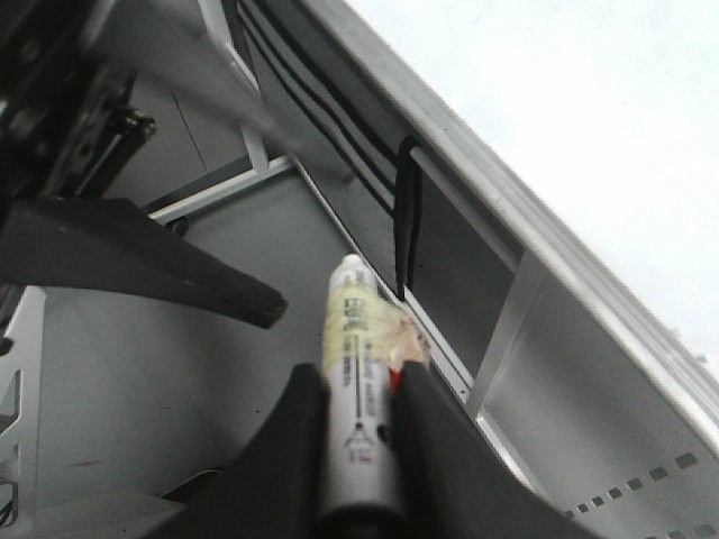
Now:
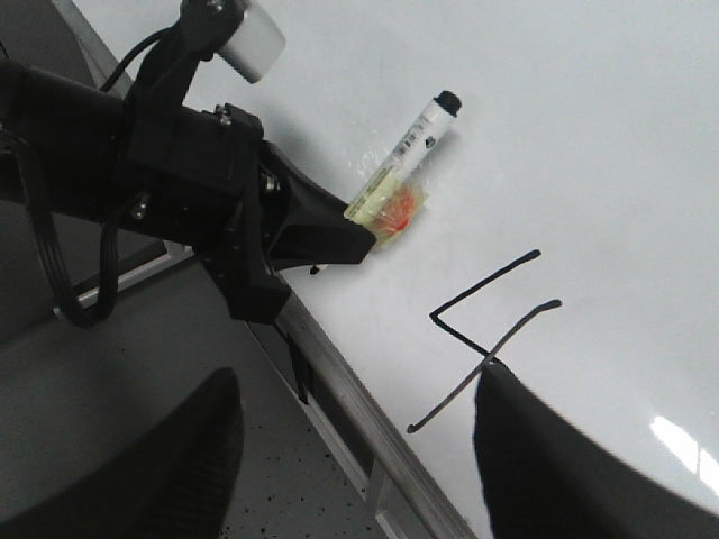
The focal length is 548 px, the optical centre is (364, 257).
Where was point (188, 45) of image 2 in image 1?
moved
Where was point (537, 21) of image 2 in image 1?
out of view
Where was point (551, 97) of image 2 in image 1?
out of view
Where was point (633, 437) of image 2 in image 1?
out of view
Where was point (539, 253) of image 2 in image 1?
out of view
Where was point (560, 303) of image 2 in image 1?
out of view
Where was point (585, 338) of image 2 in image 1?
out of view
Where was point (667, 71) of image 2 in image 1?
out of view
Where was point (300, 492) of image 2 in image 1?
hidden
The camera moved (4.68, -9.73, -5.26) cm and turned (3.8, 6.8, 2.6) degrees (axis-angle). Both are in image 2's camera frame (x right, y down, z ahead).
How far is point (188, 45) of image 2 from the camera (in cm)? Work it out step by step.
Same point in image 1: it moved, so can't triangulate
Depth ≈ 21.5 cm
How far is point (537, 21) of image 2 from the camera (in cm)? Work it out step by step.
Same point in image 1: out of view, so can't triangulate
Depth ≈ 29.5 cm
